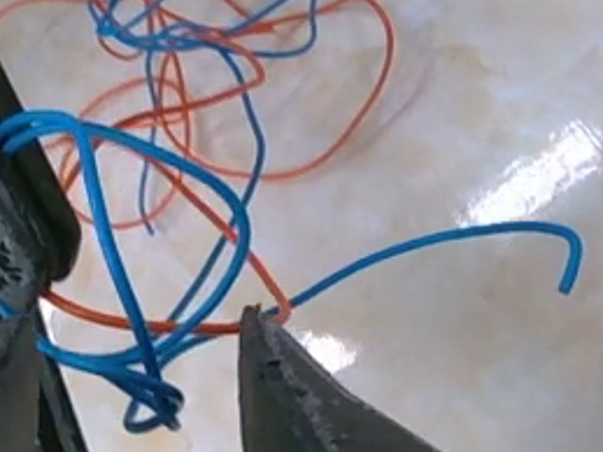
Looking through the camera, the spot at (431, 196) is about 27.2 cm away.
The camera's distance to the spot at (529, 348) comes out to 24.5 cm.
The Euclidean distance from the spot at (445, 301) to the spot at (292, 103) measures 8.9 cm.
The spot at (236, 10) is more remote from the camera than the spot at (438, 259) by 7.0 cm.
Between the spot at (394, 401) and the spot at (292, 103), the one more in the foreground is the spot at (394, 401).
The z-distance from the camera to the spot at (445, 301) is 26.1 cm.
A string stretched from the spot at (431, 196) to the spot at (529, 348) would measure 5.2 cm.
